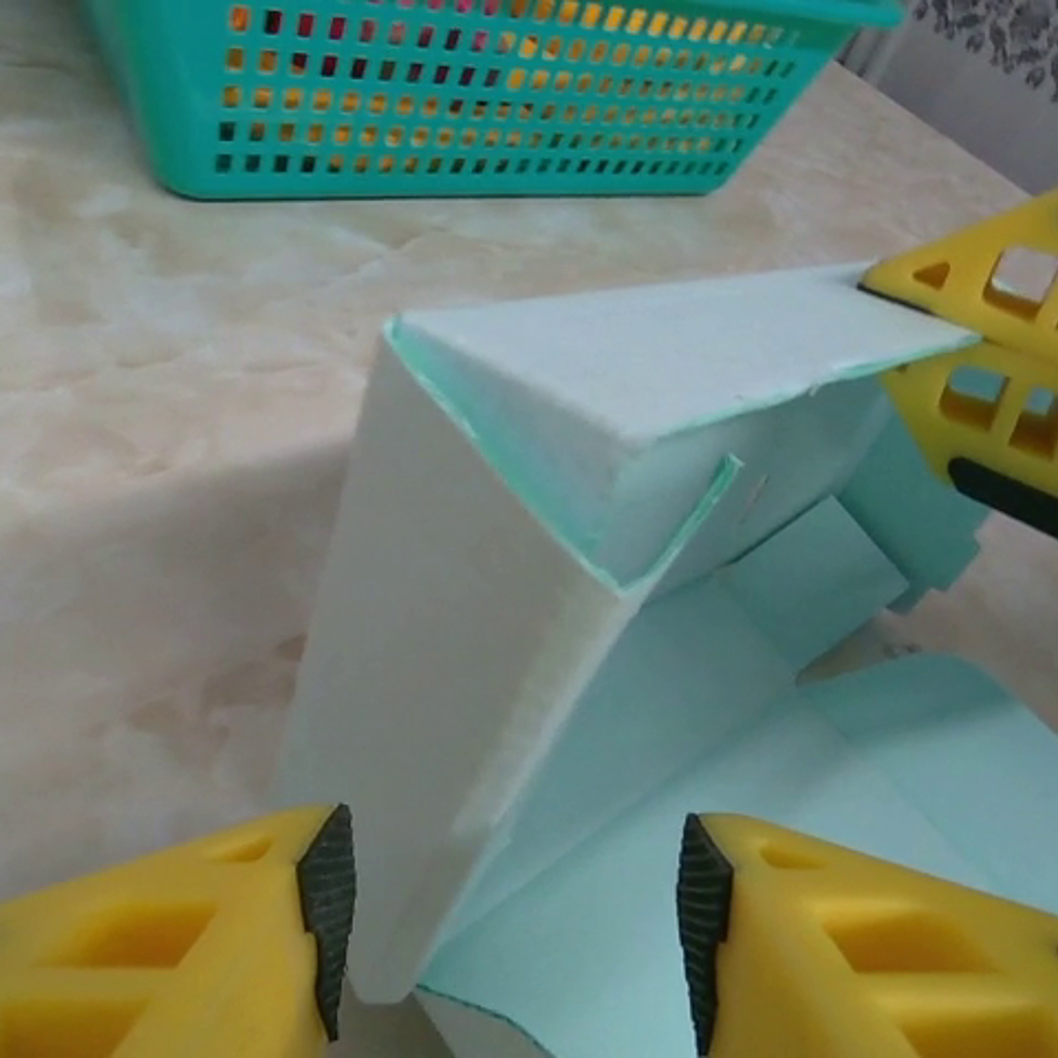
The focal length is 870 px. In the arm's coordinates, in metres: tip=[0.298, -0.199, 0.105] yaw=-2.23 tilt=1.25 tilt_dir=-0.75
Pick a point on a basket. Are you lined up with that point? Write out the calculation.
Basket: pixel (267, 98)
Going straight down, the gripper lands at: (401, 1024)
Gap right in the image ≈ -0.080 m
Gap up in the image ≈ 0.277 m
Image right, in the arm's axes = (cos(yaw), sin(yaw)) = (cos(-2.23), sin(-2.23)) = (-0.612, -0.790)
Image up, in the arm's axes = (-sin(yaw), cos(yaw)) = (0.790, -0.612)
Move = gap right × image right + gap up × image up = -0.080 × (-0.612, -0.790) + 0.277 × (0.790, -0.612) = (0.268, -0.106) m
New position = tip + move = (0.298, -0.199) + (0.268, -0.106) = (0.566, -0.305) m
Length of the move = √(0.268² + (-0.106)²) = 0.288 m
Lined up (within 0.02 m)? 0.288 ≥ 0.02, so no
